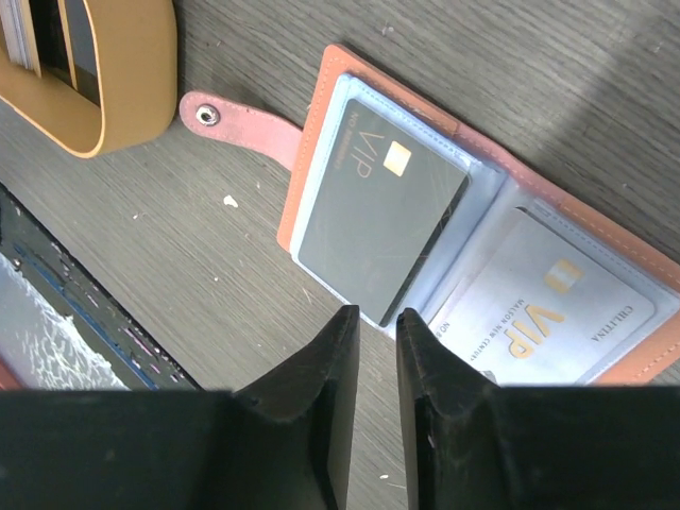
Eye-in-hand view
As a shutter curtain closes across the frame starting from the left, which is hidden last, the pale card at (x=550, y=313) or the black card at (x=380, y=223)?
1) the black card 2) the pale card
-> 2
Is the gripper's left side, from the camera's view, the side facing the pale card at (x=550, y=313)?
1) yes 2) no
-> 2
